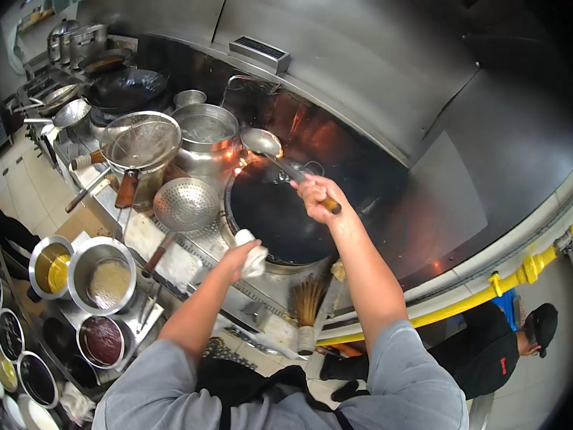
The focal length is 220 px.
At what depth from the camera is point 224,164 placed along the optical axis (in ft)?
3.10

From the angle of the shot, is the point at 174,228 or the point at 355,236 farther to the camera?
the point at 174,228

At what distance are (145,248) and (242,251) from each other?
1.096ft

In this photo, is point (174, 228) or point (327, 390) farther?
point (327, 390)

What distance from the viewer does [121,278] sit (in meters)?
0.66

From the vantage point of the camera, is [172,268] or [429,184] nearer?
[172,268]

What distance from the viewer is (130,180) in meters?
0.43

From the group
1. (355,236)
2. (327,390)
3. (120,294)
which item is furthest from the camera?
(327,390)

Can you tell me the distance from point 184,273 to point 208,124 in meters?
0.67

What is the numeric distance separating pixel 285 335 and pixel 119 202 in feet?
1.93

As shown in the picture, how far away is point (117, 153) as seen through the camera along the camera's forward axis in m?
0.51

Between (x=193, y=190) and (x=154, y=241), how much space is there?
0.26 m

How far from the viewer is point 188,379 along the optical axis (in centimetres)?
21.5

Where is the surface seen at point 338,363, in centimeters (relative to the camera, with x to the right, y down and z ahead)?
(39.2, 104.7, 128.5)

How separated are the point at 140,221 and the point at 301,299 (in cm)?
58.0

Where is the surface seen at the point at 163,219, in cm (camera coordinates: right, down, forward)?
(-41.4, 1.4, 66.4)

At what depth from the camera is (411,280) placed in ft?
1.61

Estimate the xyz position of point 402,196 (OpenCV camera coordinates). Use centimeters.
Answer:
(46.1, -7.7, 78.6)

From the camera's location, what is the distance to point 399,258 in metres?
0.57

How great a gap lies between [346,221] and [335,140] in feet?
1.96

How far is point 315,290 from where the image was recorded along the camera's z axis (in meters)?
0.71

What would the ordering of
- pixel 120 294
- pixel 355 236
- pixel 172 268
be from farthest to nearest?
pixel 120 294, pixel 172 268, pixel 355 236

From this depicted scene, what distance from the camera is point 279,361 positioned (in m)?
1.19
